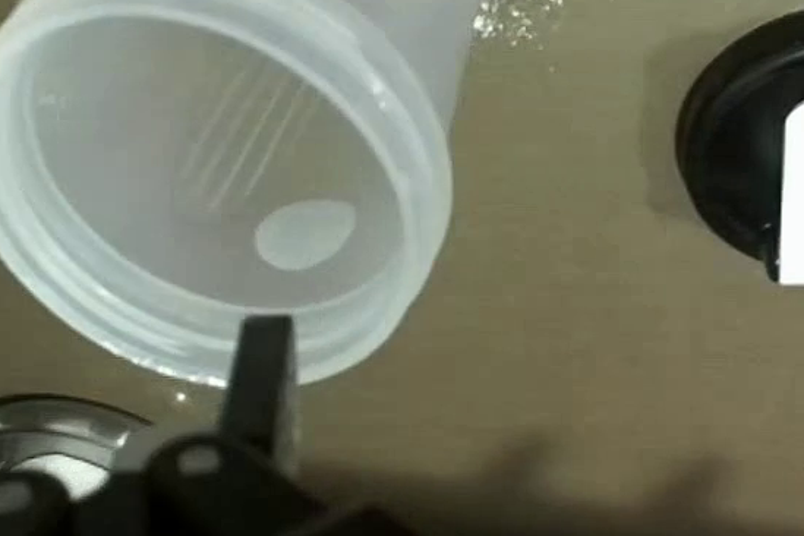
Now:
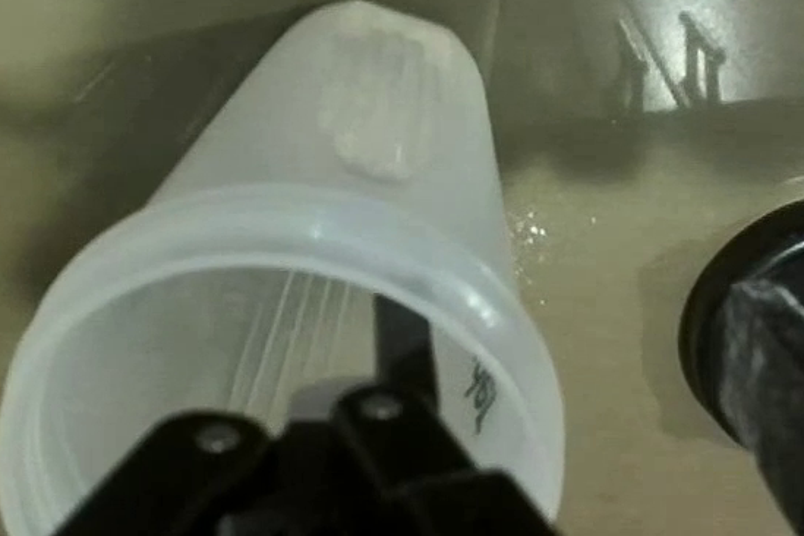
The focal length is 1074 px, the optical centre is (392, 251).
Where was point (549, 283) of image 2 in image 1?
[561, 51]
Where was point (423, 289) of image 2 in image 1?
[333, 73]
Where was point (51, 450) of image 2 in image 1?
[21, 153]
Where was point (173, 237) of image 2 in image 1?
out of view
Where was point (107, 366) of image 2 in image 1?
[86, 83]
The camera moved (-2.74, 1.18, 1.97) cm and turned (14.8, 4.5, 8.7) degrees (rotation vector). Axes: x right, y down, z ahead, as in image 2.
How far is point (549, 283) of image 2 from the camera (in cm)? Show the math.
In image 1: (561, 51)
Lens distortion: small
Without the rotation = (561, 51) rotated by (-14.8, -4.5, -8.7) degrees = (463, 314)
Parallax in x = 463 − 549 = -86 px
Pixels from centre = 463 − 392 = 71 px
Depth = (focal length × move right − pixels from centre × move ahead) ÷ parallax = (1074 × (-2.74) − 71 × 1.97) ÷ (-86) = (-2942.76 − 139.87) ÷ (-86) = -3082.63 ÷ (-86) = 35.8 cm
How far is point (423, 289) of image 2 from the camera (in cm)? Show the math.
In image 1: (333, 73)
Lens distortion: small
Without the rotation = (333, 73) rotated by (-14.8, -4.5, -8.7) degrees = (243, 369)
Parallax in x = 243 − 423 = -180 px
Pixels from centre = 243 − 392 = -149 px
Depth = (focal length × move right − pixels from centre × move ahead) ÷ parallax = (1074 × (-2.74) − (-149) × 1.97) ÷ (-180) = (-2942.76 − (-293.53)) ÷ (-180) = -2649.23 ÷ (-180) = 14.7 cm
